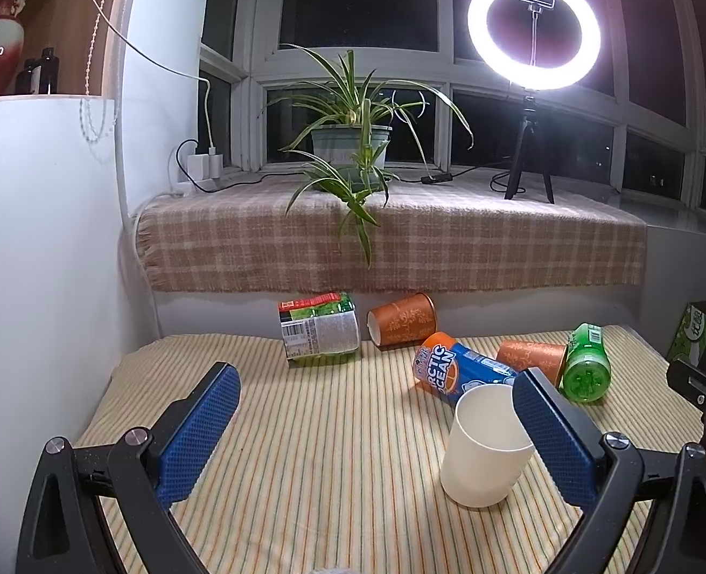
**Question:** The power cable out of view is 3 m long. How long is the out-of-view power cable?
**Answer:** 3 m

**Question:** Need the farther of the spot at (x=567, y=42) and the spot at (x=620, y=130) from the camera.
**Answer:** The spot at (x=620, y=130), by depth.

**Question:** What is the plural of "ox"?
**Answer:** Oxen

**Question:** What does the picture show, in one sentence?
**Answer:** A gripper reaches over a cloth-covered surface with cups and drink containers, in front of a windowsill with a plant and a ring light.

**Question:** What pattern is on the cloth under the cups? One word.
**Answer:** Striped

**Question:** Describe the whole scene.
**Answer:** Several cups and drink containers lie on a cloth-covered surface between two gripper fingers, with one pale cup standing upright. Behind them is a window ledge with a potted plant and a lit ring light on a tripod. It is dark outside the windows.

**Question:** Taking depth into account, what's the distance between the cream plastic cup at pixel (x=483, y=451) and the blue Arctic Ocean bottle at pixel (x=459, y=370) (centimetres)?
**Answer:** My estimate is 13.6 cm.

